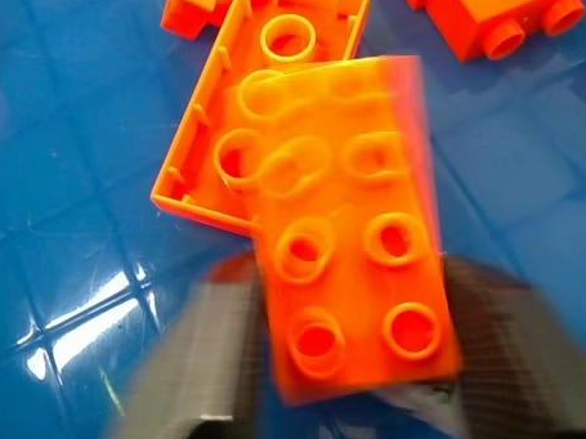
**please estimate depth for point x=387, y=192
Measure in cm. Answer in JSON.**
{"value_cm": 9.2}

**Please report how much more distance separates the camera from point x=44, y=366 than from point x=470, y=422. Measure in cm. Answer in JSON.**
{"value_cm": 3.4}

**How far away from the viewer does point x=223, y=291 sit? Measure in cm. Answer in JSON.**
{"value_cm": 8.1}

